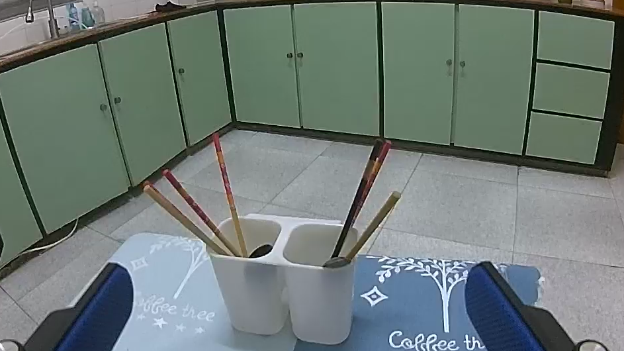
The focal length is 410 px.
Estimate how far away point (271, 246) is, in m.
0.41
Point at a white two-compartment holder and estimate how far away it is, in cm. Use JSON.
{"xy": [285, 282], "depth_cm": 39.7}
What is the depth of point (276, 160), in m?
2.08
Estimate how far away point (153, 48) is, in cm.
182.8
